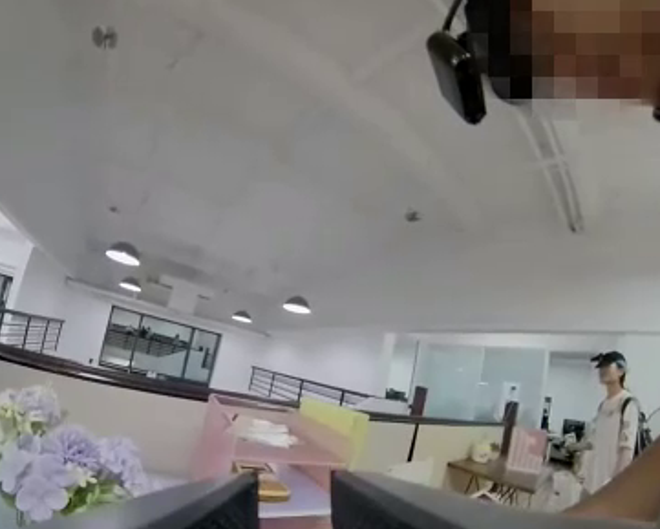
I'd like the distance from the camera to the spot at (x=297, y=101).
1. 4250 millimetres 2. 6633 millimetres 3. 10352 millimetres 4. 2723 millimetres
4
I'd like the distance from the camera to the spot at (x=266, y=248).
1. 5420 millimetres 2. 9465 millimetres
1
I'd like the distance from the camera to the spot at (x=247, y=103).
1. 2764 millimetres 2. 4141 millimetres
1
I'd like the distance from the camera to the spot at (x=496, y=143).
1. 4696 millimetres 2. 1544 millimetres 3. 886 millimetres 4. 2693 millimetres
4
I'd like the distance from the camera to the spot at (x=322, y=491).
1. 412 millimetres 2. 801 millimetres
1
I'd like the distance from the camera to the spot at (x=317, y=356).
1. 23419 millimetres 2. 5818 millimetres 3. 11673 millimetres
2
